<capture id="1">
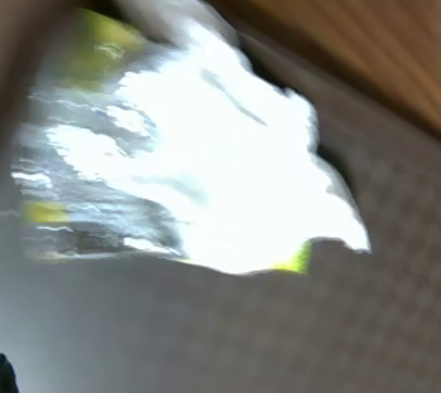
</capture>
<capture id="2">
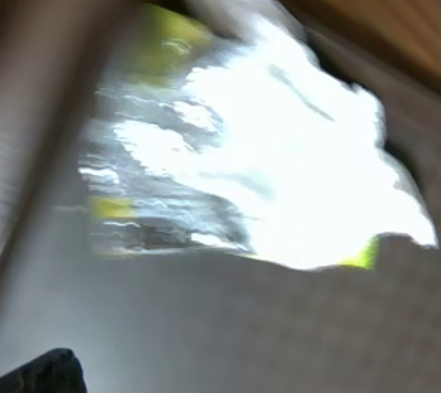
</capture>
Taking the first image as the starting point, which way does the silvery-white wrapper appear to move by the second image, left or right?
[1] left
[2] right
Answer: [2]
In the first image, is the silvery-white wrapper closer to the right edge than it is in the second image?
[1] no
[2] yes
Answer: [1]
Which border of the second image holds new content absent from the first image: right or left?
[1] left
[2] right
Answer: [1]
